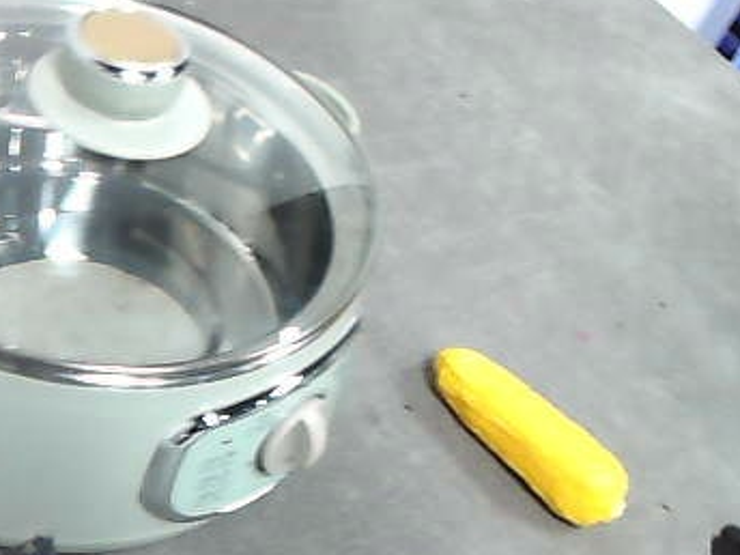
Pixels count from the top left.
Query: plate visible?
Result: no
